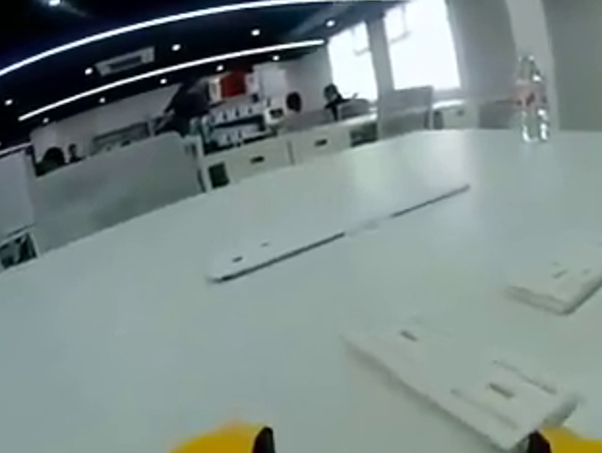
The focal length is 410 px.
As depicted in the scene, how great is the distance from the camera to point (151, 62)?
5501 millimetres

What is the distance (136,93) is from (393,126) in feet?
16.070

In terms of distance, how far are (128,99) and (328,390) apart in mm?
6632

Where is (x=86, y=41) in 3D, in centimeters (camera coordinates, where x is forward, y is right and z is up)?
(390.9, -259.0, 206.9)

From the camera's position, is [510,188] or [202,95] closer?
[510,188]

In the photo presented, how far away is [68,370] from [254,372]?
0.157 m

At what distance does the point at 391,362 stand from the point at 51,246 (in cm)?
100.6

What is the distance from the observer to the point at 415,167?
627 mm

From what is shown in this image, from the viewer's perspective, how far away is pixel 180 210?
0.785 m

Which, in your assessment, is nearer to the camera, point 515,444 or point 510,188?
point 515,444

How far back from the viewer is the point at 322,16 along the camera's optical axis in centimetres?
573.8

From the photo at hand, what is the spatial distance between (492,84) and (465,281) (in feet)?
14.028

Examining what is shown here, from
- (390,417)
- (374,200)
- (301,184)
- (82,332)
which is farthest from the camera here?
(301,184)

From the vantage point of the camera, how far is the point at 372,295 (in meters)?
0.245

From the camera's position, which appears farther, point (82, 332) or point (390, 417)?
point (82, 332)

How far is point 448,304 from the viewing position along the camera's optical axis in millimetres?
208

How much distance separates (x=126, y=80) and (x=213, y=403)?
644.5 centimetres

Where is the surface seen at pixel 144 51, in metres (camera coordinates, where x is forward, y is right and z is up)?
(5.311, -2.408, 2.503)

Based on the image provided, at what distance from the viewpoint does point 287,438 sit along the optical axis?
14.5 centimetres

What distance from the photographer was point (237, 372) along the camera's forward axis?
0.657 feet

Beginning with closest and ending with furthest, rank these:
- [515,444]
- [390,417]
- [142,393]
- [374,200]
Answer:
1. [515,444]
2. [390,417]
3. [142,393]
4. [374,200]

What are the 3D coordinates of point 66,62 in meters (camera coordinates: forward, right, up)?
(4.655, -3.352, 2.189)

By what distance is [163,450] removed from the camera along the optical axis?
153mm
